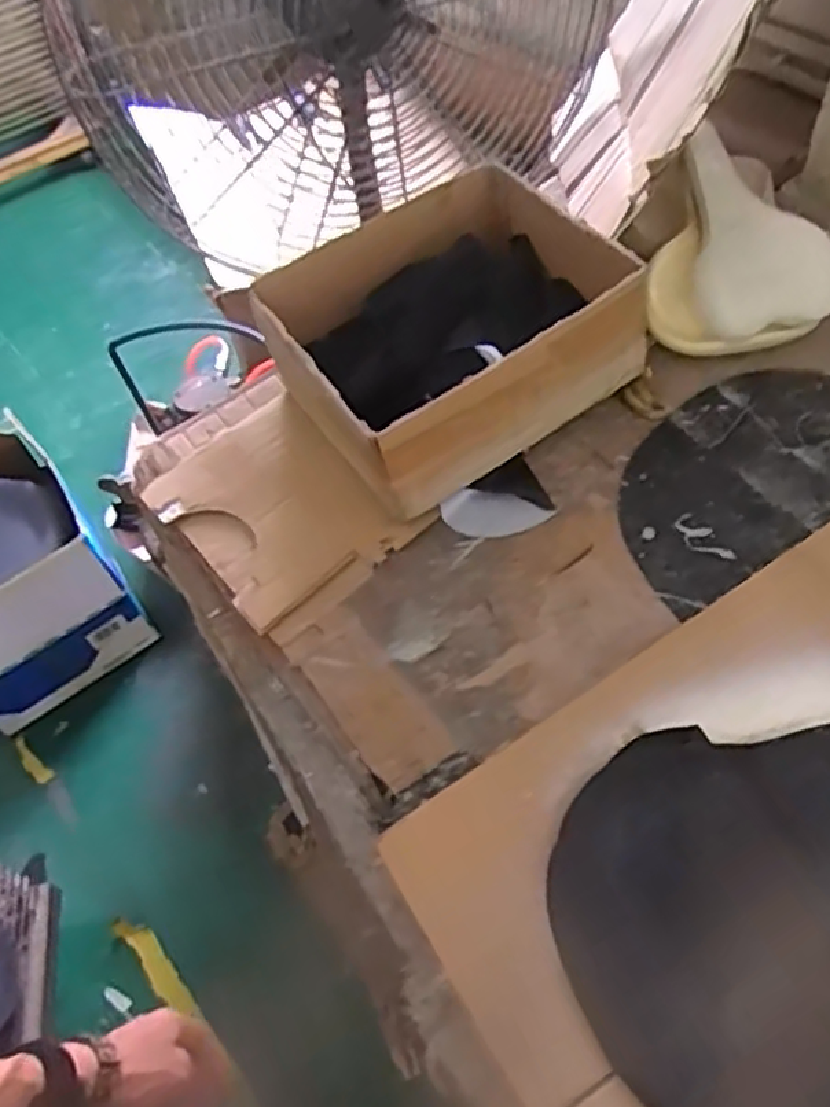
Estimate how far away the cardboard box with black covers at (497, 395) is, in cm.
88.2
